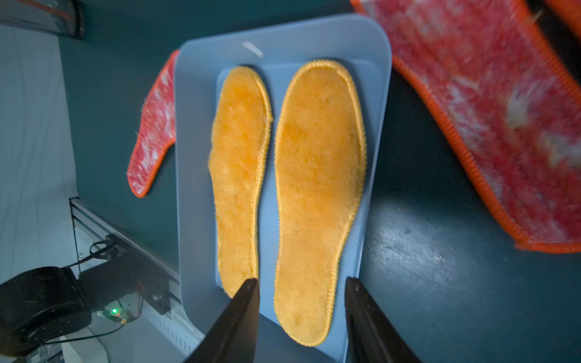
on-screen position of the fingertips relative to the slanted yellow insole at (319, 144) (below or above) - below
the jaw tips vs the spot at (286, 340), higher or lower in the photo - higher
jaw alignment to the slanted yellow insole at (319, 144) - 0.02 meters to the right, 0.04 meters up
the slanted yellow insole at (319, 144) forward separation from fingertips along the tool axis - 0.09 meters
